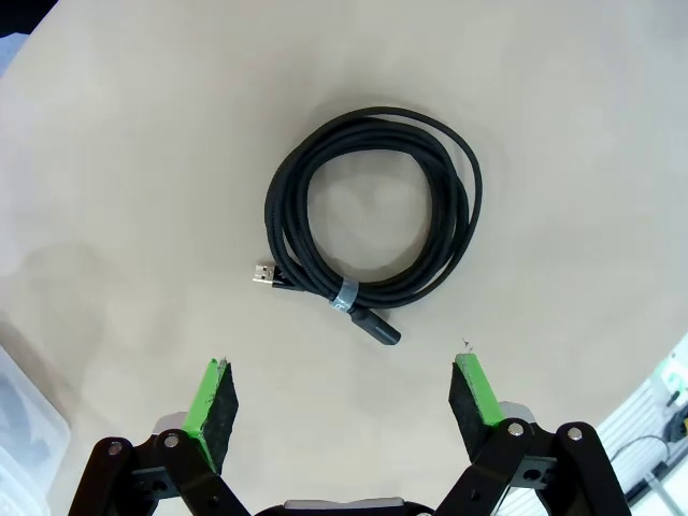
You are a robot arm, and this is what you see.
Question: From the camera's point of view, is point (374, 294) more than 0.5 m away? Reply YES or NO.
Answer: NO

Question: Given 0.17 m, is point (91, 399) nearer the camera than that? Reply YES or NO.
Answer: NO

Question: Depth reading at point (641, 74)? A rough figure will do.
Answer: ~0.23 m

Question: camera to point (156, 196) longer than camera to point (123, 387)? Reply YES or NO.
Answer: NO

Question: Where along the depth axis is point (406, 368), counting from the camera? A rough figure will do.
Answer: ~0.28 m

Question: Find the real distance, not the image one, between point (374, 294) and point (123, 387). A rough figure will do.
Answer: ~0.21 m

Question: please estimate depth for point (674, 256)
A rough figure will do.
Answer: ~0.28 m

